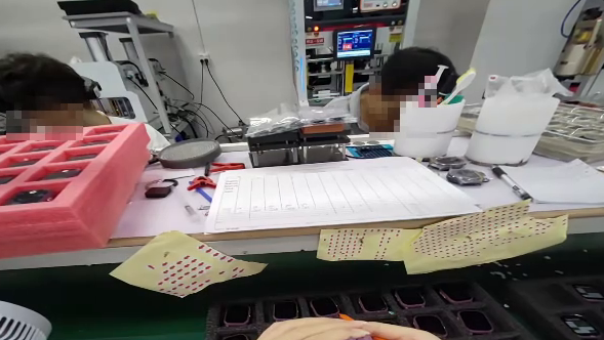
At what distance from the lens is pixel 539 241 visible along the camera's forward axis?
39.2 centimetres

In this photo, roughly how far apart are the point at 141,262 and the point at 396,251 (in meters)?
0.309

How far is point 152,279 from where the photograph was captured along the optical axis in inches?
14.76

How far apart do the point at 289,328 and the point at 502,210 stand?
11.31 inches

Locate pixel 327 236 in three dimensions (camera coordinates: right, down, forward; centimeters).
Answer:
(3.0, 9.8, 36.0)

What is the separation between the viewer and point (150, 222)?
376 mm

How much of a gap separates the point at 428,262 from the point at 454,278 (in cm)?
18.7

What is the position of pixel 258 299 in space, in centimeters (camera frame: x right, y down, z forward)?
(-7.0, 27.0, 47.3)

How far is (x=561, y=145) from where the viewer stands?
1.796 ft

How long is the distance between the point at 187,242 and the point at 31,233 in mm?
144

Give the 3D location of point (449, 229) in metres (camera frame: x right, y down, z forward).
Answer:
(0.169, 0.089, 0.373)

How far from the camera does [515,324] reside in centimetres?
41.0

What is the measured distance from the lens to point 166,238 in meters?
0.340

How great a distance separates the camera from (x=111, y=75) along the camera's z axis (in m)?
2.194

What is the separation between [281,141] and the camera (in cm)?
57.8

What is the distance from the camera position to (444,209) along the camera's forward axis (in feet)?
1.213

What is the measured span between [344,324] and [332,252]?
0.159 metres

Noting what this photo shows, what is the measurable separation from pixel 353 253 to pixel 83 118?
107.3 centimetres
